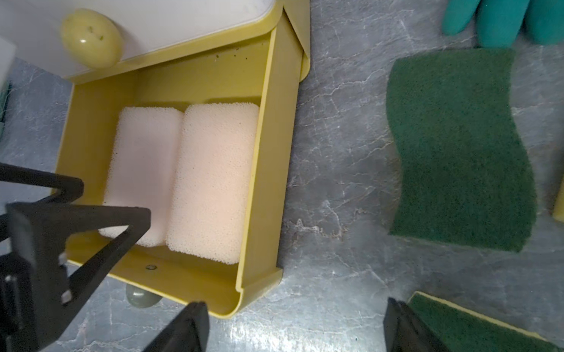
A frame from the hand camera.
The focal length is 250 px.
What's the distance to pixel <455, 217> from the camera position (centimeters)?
It's about 13.9 cm away.

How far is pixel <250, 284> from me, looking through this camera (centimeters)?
Somewhere near 15.4 cm.

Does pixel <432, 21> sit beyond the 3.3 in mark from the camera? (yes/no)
yes

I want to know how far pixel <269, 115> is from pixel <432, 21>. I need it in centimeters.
Just about 14.2 cm.

